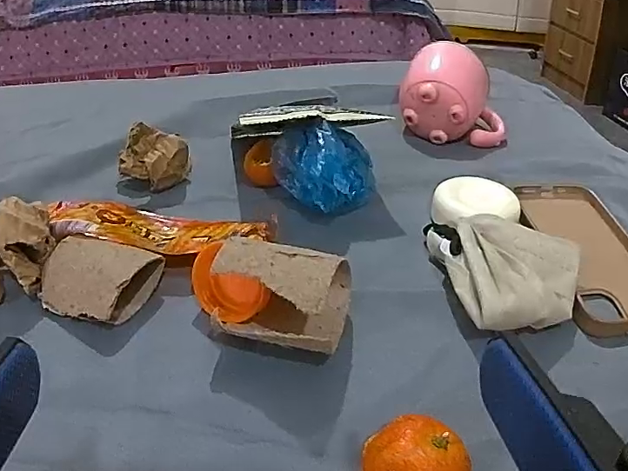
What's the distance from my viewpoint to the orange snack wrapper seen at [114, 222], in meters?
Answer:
0.313 meters
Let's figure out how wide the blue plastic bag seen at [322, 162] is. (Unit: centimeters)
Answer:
6.2 centimeters
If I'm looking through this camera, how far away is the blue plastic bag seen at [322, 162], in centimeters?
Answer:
31.4 centimeters
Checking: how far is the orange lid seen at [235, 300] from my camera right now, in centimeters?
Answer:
25.4 centimeters
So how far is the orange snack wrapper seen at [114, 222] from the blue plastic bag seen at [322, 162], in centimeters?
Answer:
12.8 centimeters
